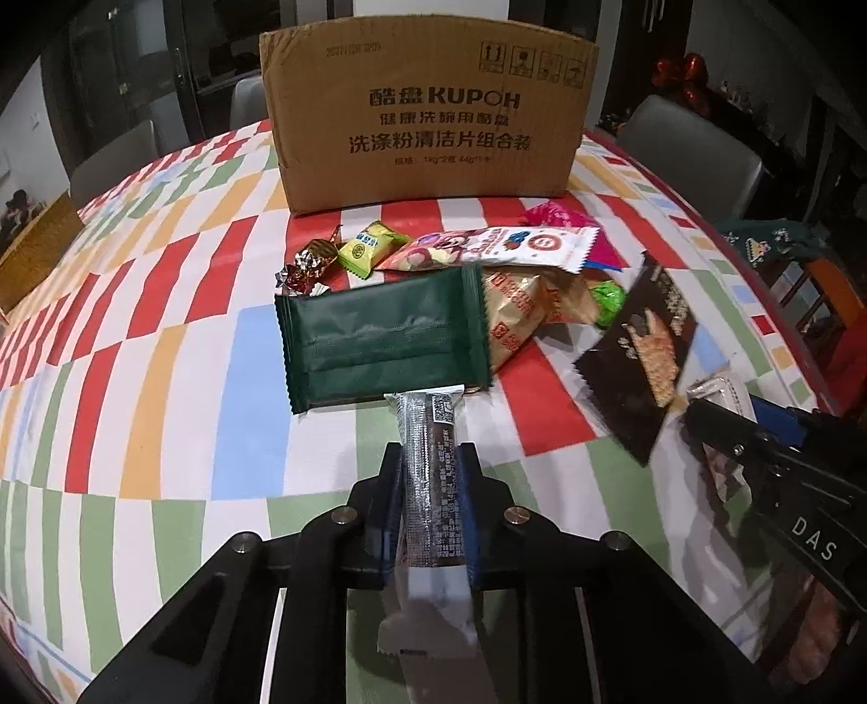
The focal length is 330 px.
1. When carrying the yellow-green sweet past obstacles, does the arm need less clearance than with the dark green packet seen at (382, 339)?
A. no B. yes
B.
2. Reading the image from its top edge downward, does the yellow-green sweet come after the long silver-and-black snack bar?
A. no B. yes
A.
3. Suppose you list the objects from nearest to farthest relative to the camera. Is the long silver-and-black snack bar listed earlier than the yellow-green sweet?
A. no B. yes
B.
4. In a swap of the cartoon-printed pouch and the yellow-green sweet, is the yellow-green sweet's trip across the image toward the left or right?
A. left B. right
B.
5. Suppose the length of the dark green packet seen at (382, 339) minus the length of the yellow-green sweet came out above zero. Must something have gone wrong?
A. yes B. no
B.
